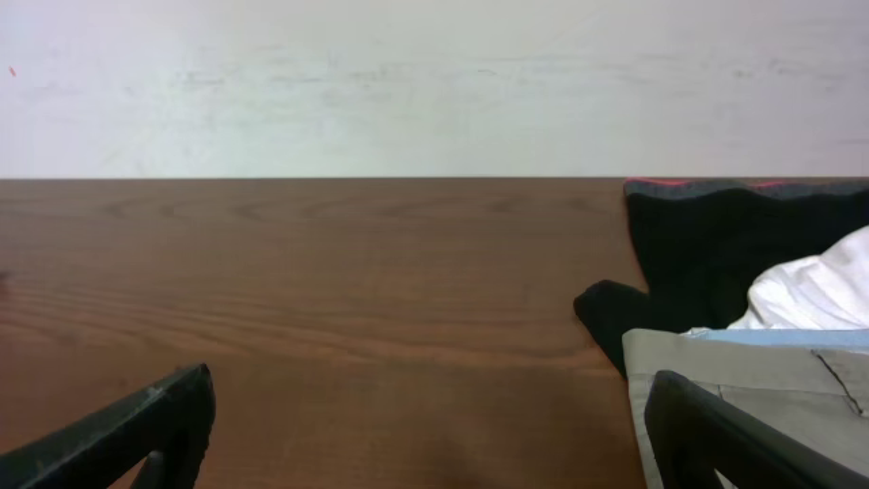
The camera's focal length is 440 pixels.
How far away is the khaki shorts seen at (774, 374) from the hand's fingertips?
29.8 centimeters.
Looking at the image, does the white shirt seen at (815, 291) sit to the right of the end effector?
Yes.
Along the approach vector, what's the offset from the TCP to the white shirt seen at (815, 291)?
20.4 centimeters.
Compute the lateral displacement of the black garment seen at (706, 251) from the center of the fingertips.
Right by 25.5 centimeters.
how much further does the gripper need to advance to be level with the black garment seen at (706, 251)
29.8 centimeters.
